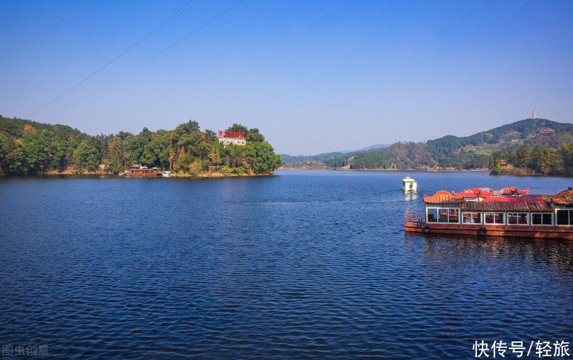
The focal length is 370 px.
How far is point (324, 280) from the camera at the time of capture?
1152 inches

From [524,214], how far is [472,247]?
983 cm

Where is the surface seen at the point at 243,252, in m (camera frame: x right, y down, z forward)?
(-4.56, 7.76, 38.94)

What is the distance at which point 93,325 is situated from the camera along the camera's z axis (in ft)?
69.3

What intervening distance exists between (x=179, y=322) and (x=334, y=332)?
29.8 ft

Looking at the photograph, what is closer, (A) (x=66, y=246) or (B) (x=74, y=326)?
(B) (x=74, y=326)

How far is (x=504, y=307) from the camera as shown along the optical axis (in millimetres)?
23656

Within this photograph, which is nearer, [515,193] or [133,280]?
[133,280]

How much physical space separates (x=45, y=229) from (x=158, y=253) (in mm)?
23046

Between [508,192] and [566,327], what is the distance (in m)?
46.6

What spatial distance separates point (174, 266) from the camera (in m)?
33.4

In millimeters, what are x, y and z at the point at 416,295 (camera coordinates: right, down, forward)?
(9184, 8203, 25875)

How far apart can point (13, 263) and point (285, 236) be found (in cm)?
2883

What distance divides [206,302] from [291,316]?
6.19 m

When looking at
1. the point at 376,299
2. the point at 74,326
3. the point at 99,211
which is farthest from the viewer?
the point at 99,211

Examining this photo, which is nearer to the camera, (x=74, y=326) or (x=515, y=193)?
(x=74, y=326)

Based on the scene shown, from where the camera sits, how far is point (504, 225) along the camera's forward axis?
45031mm

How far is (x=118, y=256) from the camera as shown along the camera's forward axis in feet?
120

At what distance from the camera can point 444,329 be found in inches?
816

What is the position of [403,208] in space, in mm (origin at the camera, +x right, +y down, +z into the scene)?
(24532, 6046, 76438)

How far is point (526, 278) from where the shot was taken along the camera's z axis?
97.8 ft

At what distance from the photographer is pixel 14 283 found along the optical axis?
28125mm

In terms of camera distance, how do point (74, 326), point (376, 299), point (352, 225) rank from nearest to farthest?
point (74, 326) < point (376, 299) < point (352, 225)
